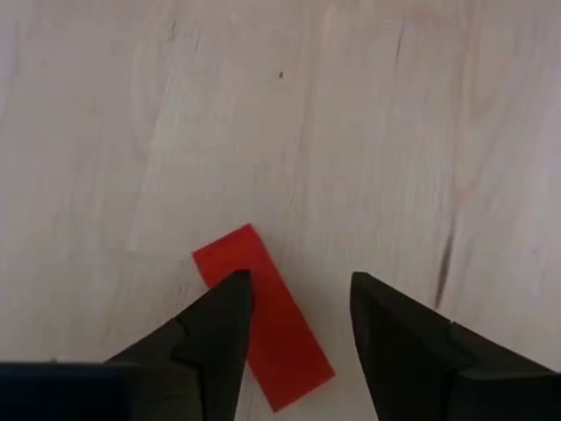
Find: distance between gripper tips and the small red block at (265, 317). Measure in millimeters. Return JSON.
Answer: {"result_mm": 12}
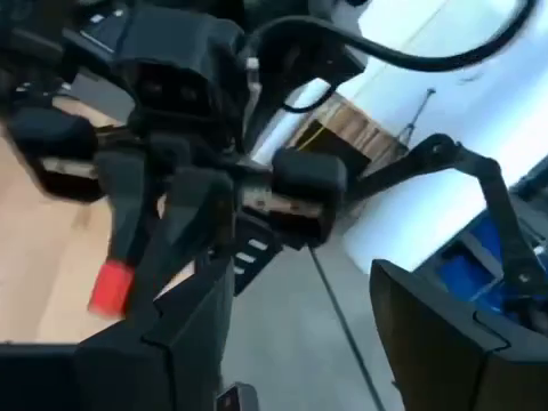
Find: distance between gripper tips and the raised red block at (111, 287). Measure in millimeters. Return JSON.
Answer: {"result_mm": 99}
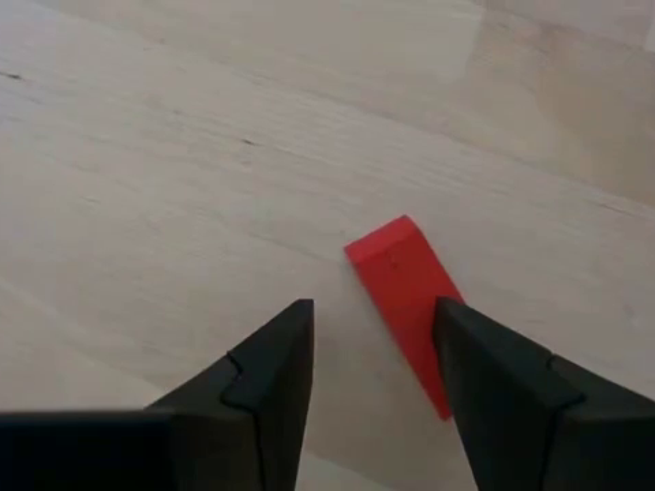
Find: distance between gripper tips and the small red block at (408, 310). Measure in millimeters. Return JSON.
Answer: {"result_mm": 8}
